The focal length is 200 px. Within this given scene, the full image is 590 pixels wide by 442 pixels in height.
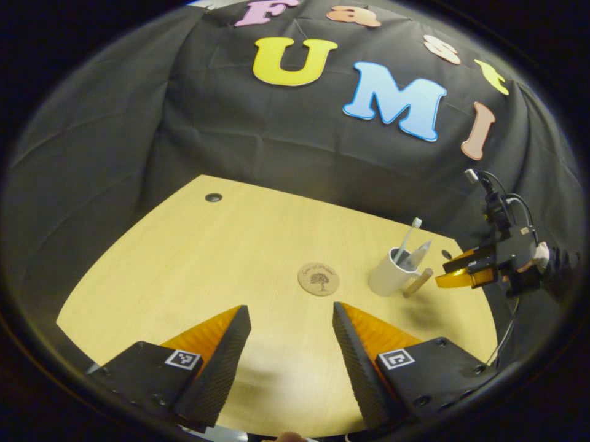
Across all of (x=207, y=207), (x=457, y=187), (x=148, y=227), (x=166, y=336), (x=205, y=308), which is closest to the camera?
(x=166, y=336)

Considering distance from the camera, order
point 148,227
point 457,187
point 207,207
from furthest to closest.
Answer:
point 457,187
point 207,207
point 148,227

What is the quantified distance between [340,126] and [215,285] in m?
0.797

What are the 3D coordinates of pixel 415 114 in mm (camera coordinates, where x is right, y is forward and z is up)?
(531, 611, 536)

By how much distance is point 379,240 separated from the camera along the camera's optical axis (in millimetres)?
633

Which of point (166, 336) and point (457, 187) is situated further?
point (457, 187)

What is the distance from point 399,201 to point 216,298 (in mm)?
881

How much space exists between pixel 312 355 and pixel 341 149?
0.824 metres

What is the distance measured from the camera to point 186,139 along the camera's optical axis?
79.4 centimetres

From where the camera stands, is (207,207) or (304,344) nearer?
(304,344)

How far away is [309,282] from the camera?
0.424 metres

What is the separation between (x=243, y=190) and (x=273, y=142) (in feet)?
0.961

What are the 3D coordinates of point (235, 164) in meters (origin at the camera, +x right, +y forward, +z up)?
(-0.278, 0.848, 0.304)

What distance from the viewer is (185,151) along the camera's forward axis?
827 millimetres

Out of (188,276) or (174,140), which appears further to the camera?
(174,140)

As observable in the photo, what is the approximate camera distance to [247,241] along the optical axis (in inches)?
19.47

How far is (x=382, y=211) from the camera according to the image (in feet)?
2.913

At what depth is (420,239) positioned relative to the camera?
0.720 meters

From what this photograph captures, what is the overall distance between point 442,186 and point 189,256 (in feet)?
3.552

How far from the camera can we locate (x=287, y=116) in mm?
724

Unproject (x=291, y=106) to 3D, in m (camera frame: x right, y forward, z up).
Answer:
(-0.013, 0.699, 0.557)

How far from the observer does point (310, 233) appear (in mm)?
583

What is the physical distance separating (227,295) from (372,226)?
57.2 cm
